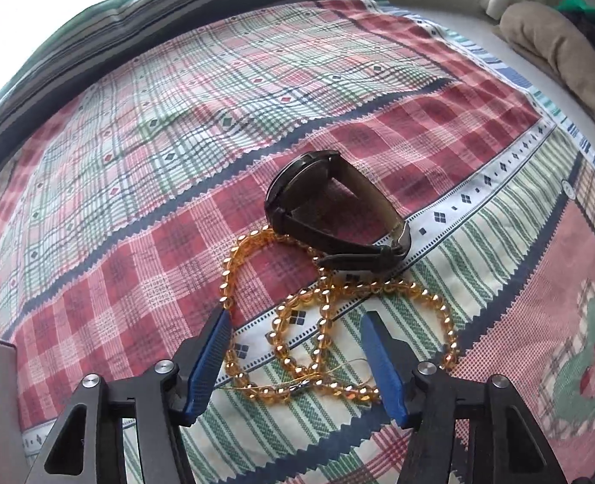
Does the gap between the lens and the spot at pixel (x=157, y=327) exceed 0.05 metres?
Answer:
yes
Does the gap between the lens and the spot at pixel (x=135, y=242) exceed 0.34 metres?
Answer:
no
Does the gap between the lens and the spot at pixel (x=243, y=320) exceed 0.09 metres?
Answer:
yes
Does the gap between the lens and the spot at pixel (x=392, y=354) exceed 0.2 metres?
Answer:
no
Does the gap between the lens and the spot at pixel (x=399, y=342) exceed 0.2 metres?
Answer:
no
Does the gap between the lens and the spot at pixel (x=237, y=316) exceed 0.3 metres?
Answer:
no
